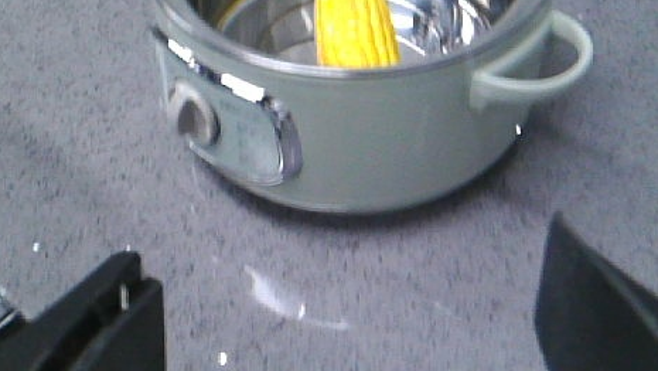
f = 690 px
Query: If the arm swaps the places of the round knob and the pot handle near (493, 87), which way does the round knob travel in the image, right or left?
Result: right
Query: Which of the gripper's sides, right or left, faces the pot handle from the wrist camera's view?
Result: right
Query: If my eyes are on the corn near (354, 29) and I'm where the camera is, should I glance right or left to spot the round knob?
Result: left
